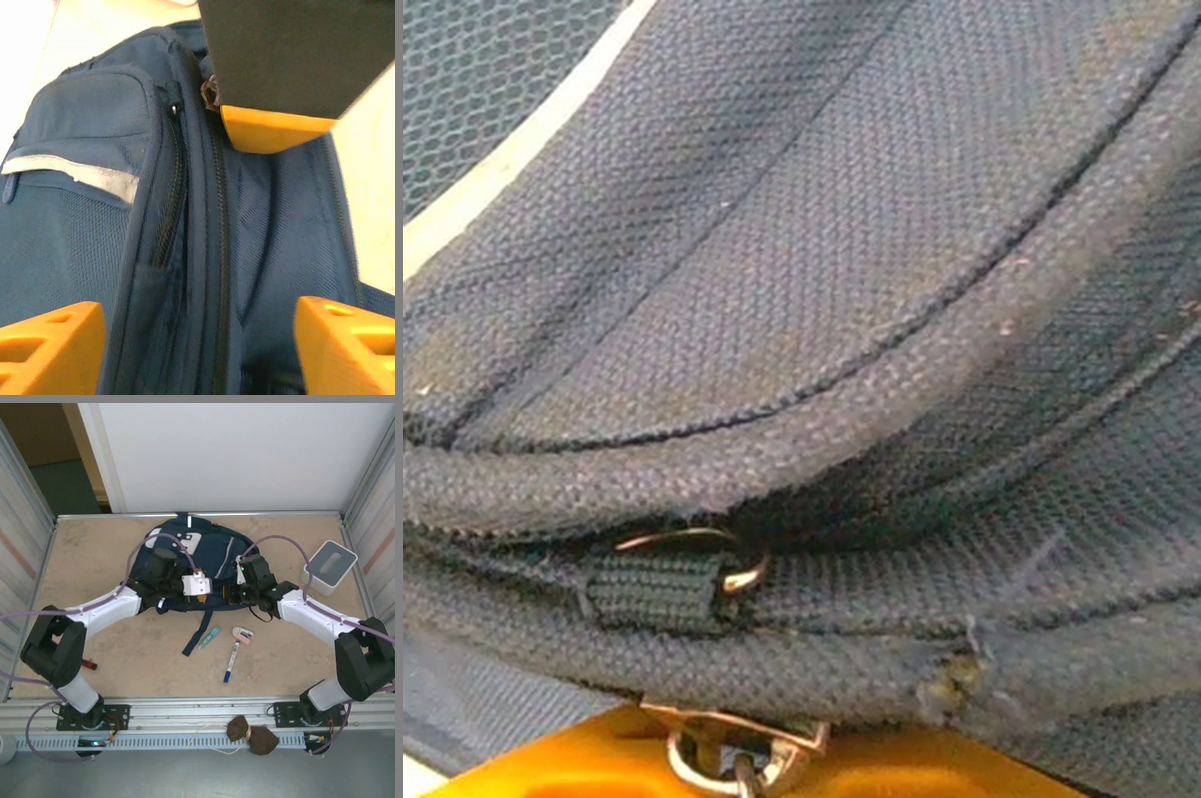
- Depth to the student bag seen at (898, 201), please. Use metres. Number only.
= 0.083
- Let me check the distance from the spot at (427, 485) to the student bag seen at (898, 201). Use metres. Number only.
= 0.048
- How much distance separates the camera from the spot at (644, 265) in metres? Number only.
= 0.086
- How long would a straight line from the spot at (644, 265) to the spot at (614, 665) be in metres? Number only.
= 0.036
